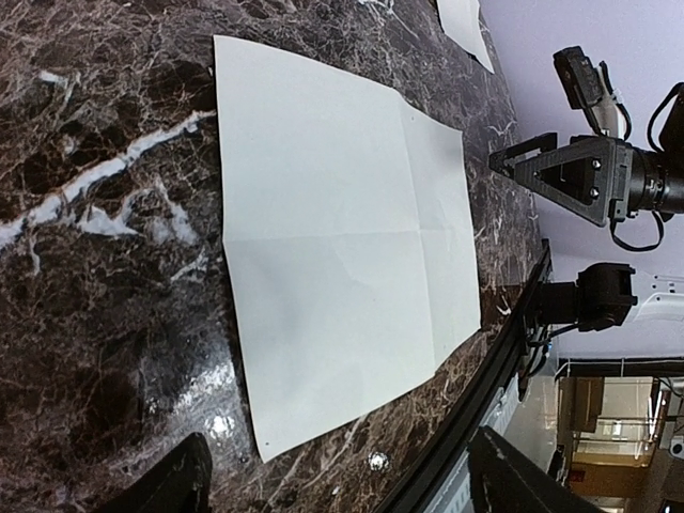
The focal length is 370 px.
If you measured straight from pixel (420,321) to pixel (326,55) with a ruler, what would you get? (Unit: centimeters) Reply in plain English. The distance of pixel (420,321) from pixel (326,55) is about 17.8 cm.
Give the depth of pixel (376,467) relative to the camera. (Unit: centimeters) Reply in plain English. Relative to the camera, pixel (376,467) sits at a depth of 19.6 cm.
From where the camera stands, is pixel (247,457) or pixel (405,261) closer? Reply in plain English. Looking at pixel (247,457) and pixel (405,261), what sits nearer the lens is pixel (247,457).
